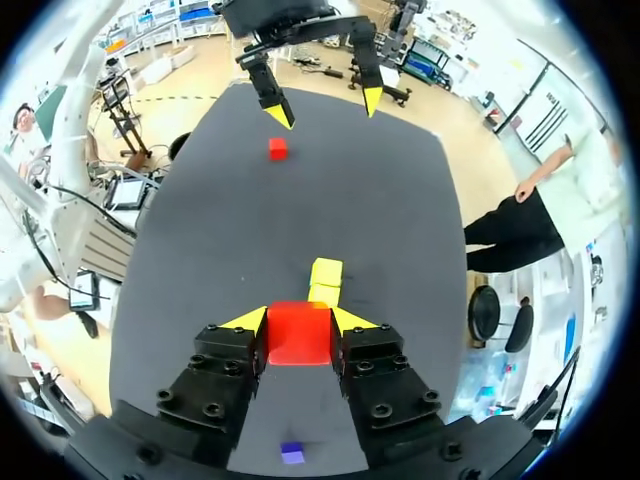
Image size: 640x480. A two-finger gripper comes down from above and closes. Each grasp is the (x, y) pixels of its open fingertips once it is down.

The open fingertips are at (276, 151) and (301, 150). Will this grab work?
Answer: No

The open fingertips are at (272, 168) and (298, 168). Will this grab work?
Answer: No

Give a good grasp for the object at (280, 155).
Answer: [[265, 152], [290, 151]]

